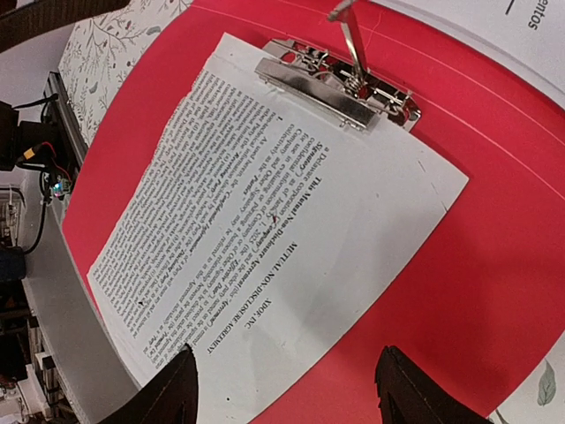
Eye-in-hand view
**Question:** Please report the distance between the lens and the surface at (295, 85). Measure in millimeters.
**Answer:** The depth is 139 mm.

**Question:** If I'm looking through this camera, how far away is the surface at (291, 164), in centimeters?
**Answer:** I'd say 14.6 cm.

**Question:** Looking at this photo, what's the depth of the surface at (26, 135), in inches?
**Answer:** It's 11.7 in away.

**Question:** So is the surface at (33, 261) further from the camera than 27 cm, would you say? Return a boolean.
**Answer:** true

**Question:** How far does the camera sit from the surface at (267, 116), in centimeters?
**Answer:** Roughly 15.3 cm from the viewpoint.

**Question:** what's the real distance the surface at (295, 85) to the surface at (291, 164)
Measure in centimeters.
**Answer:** Around 4.0 cm.

